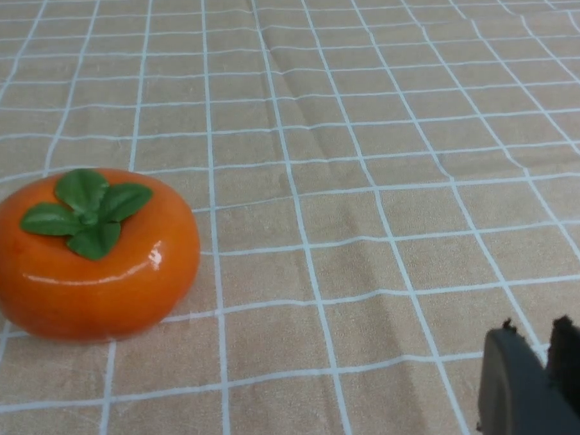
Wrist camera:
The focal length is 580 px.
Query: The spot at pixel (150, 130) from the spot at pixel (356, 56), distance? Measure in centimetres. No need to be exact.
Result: 18 cm
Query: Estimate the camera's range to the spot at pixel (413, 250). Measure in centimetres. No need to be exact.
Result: 30 cm
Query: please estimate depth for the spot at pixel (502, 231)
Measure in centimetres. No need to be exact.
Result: 31 cm
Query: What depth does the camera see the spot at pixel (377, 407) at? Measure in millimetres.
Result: 234 mm
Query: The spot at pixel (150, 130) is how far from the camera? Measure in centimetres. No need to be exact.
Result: 39 cm
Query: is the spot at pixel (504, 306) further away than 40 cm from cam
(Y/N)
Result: N
